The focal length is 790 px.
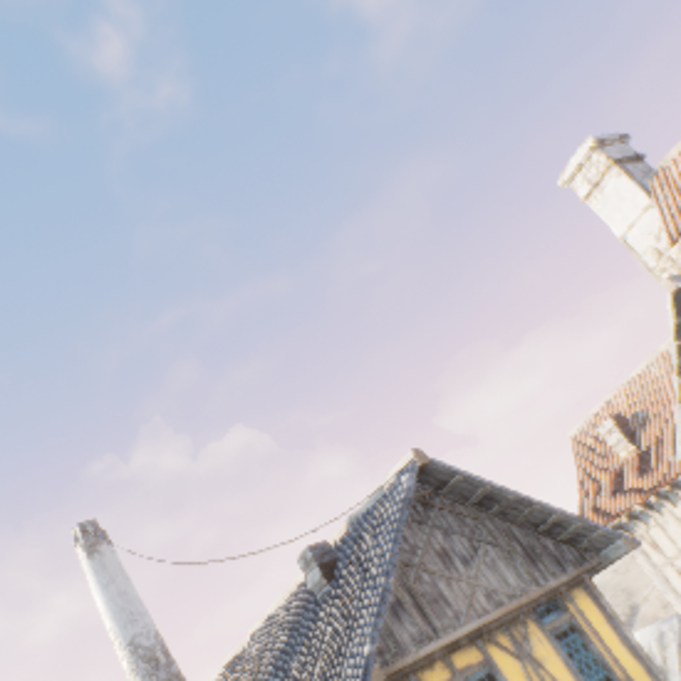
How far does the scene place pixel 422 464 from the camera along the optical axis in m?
13.9

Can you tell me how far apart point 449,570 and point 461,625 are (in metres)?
1.00

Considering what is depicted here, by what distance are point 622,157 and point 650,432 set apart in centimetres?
700

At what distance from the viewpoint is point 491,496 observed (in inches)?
571

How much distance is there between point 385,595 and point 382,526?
6.19ft

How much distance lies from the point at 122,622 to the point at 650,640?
5016cm

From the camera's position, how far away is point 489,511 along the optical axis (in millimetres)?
14751

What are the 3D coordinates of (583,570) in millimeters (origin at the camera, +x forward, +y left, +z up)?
(14791, -4335, -4340)

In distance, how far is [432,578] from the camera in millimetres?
13082

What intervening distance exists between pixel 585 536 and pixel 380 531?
13.6 ft

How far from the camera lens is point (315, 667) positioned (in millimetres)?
12632

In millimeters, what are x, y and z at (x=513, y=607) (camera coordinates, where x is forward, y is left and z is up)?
(13385, -2842, -4608)

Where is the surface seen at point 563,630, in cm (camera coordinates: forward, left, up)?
(1398, -382, -518)

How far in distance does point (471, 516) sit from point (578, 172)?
1135 cm

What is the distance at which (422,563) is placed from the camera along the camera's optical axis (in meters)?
13.2

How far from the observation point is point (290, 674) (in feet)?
44.6

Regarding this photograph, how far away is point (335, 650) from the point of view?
12.0m

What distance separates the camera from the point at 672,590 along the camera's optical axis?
20.9 meters
